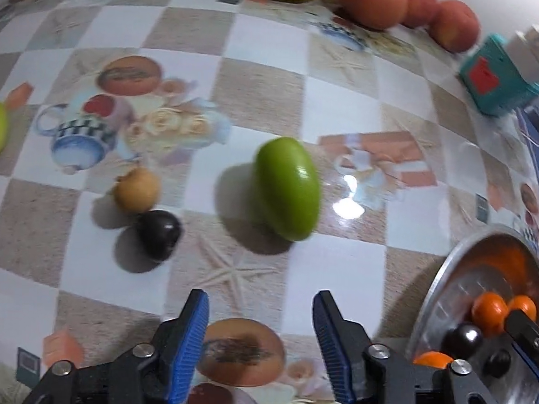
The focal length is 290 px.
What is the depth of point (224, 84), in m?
0.188
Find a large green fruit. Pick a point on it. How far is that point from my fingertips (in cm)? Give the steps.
Where the fingertips would meet: at (256, 295), depth ≈ 13.1 cm
Large green fruit: at (289, 189), depth ≈ 14.2 cm
Forward = object depth - fingertip depth = 14.2 - 13.1 = 1.1 cm
Right of the fingertips ≈ 1.6 cm
Down from the fingertips ≈ -5.1 cm
Total distance = √(forward² + right² + down²) = √(1.1² + 1.6² + (-5.1)²) = 5.5 cm
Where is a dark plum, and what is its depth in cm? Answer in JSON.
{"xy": [159, 235], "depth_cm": 13.7}
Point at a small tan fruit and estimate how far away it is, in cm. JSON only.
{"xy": [136, 190], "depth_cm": 13.8}
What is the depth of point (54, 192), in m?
0.149
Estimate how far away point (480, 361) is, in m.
0.170
